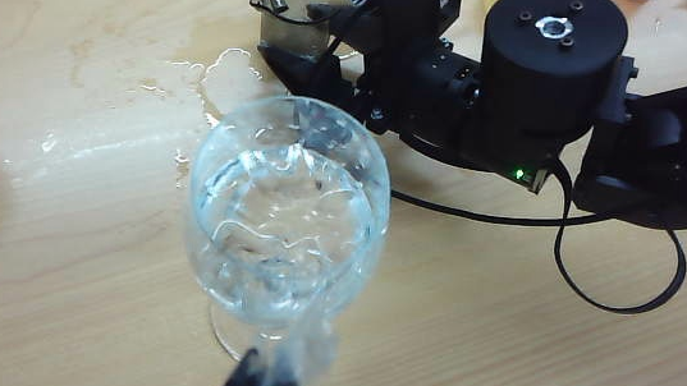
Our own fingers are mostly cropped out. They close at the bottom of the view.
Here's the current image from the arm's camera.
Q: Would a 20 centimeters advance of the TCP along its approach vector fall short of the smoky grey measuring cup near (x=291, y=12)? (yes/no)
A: yes
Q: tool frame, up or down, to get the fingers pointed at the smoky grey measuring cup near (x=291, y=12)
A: down
